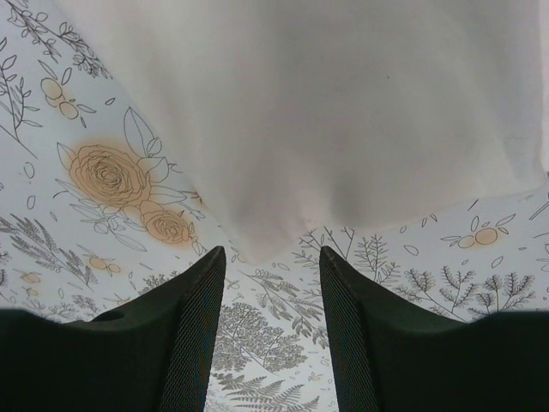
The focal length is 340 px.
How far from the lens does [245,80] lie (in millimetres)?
137

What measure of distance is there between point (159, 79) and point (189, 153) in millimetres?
35

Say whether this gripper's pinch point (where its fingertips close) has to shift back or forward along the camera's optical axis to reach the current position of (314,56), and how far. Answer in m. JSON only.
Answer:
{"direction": "back", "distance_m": 0.021}

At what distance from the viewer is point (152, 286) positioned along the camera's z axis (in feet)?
0.773

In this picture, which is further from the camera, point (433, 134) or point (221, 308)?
point (221, 308)

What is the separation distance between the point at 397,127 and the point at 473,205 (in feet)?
0.205

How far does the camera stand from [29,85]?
0.145 m

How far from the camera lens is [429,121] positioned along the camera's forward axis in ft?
0.465

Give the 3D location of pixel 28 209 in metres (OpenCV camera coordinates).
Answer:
(-0.144, -0.001, 0.195)

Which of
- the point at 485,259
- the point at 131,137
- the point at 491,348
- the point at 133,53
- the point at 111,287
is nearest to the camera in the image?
the point at 491,348

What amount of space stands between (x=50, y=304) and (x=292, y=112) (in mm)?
248

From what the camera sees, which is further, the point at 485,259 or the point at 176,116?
the point at 485,259

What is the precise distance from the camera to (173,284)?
10.0 cm

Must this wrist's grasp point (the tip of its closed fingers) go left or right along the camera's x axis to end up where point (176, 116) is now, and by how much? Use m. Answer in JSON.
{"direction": "left", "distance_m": 0.042}

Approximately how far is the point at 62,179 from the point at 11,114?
0.038m

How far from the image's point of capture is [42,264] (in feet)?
0.750

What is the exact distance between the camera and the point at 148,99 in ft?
0.475

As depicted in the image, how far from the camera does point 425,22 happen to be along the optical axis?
118mm

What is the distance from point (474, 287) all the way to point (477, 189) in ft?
0.264

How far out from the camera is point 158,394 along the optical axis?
0.224 feet

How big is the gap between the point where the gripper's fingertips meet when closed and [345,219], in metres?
0.052

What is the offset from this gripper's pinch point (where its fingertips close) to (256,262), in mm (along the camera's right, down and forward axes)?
(-10, 13, 60)

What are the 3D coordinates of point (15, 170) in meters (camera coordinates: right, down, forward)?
(-0.138, -0.021, 0.176)

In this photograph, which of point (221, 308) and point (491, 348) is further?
point (221, 308)

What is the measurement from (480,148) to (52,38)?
0.604 ft

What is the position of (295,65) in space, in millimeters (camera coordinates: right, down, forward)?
(8, -56, 131)

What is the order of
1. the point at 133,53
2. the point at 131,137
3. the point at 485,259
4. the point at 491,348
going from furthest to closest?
1. the point at 485,259
2. the point at 131,137
3. the point at 133,53
4. the point at 491,348
